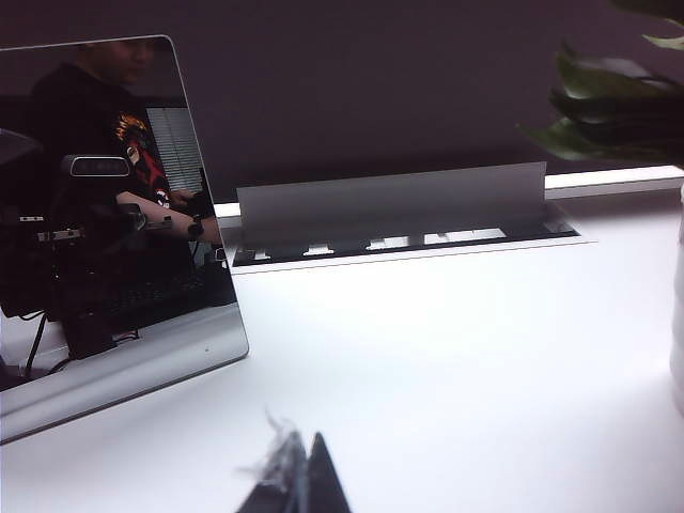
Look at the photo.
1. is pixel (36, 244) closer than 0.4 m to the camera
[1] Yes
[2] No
[1] Yes
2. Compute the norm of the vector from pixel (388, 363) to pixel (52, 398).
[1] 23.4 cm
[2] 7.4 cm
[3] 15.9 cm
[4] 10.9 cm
[1] 23.4 cm
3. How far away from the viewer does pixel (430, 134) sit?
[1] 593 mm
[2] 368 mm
[1] 593 mm
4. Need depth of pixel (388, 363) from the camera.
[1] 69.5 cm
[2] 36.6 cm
[2] 36.6 cm
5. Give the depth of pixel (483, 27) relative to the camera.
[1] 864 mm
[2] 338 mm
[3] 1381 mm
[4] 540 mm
[4] 540 mm
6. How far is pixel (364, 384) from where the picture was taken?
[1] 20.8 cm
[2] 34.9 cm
[2] 34.9 cm
